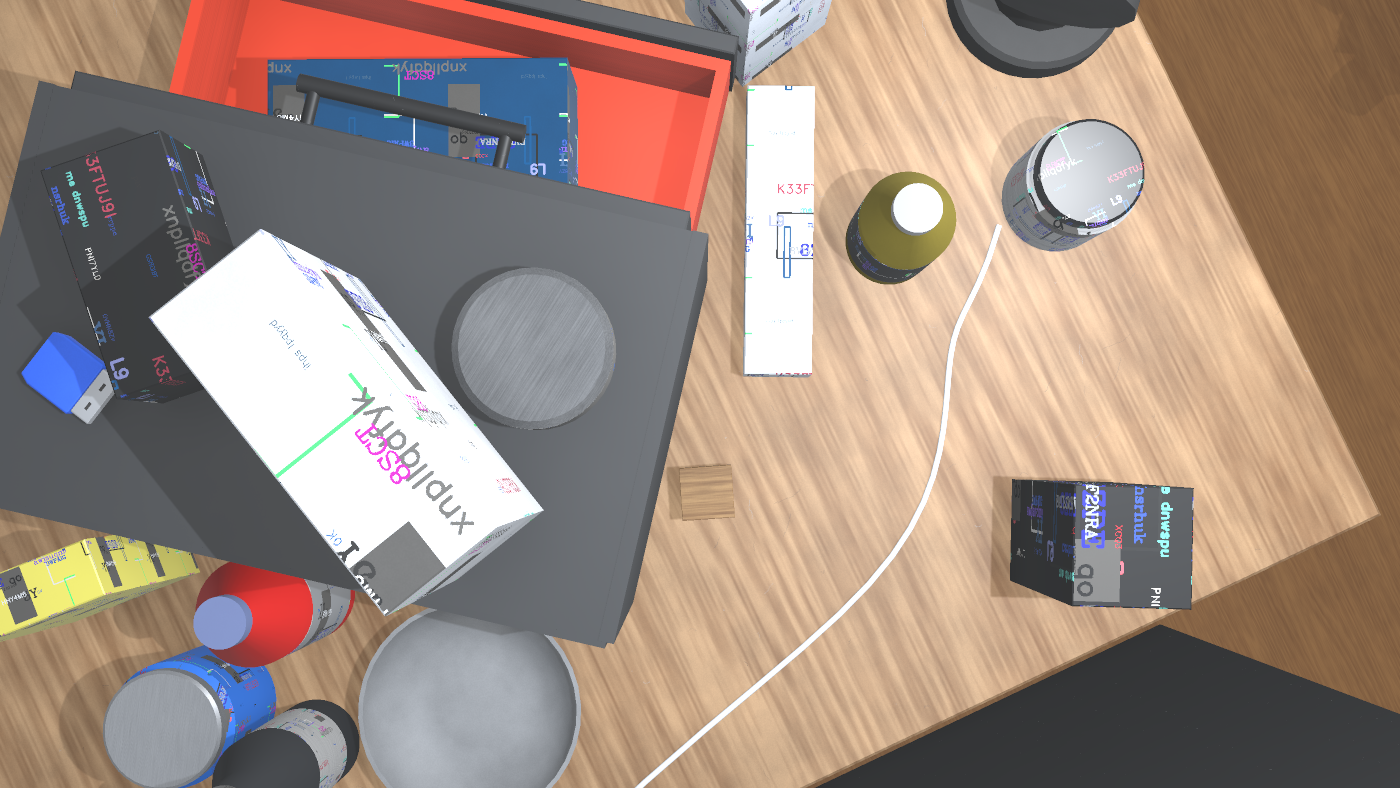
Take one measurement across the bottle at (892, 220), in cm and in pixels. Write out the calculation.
Real span: about 5.8 cm
Edge pixels: (867, 195), (932, 261)
Span in pixels = sqrt((932 - 867)^2 + (261 - 195)^2) = 93 px
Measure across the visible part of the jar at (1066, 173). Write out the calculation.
Real span: about 7.0 cm
Edge pixels: (1045, 135), (1099, 233)
Span in pixels = sqrt((1099 - 1045)^2 + (233 - 135)^2) = 112 px
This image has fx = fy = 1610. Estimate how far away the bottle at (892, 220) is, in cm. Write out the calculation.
Distance = focal length * real span / span in pixels = 1610 * 5.8 / 93 = 100.4 cm
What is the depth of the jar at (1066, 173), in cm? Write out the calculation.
Distance = focal length * real span / span in pixels = 1610 * 7.0 / 112 = 100.6 cm
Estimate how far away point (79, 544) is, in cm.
93.7
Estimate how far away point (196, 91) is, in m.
1.055
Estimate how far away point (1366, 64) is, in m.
1.995
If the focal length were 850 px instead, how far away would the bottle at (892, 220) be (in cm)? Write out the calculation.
Distance = focal length * real span / span in pixels = 850 * 5.8 / 93 = 53.0 cm
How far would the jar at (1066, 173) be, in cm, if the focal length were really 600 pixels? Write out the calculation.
Distance = focal length * real span / span in pixels = 600 * 7.0 / 112 = 37.5 cm
